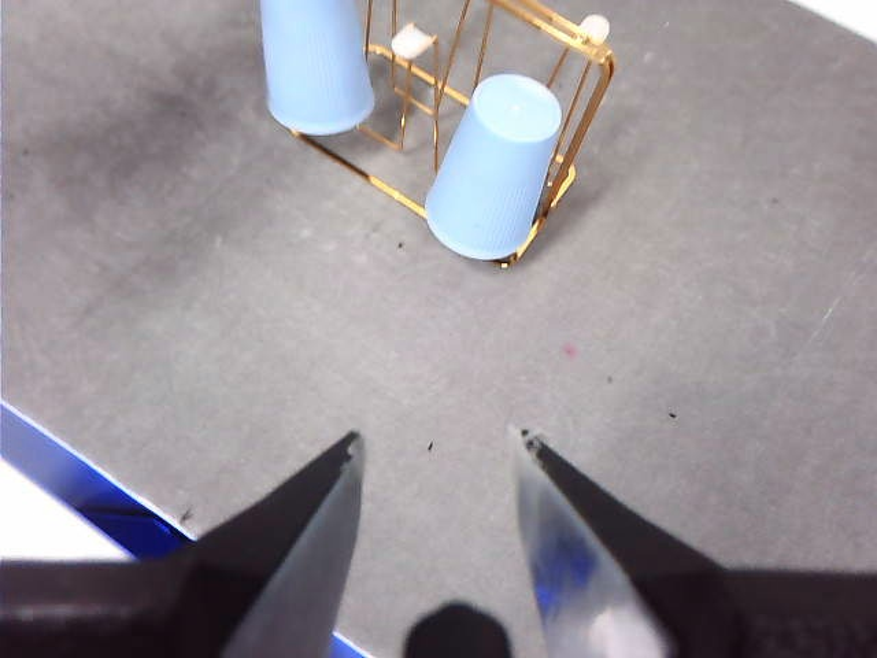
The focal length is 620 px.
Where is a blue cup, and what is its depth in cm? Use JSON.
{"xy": [321, 95], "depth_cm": 43.8}
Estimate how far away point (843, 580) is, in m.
0.06
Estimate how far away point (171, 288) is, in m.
0.45
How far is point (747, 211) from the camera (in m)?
0.56
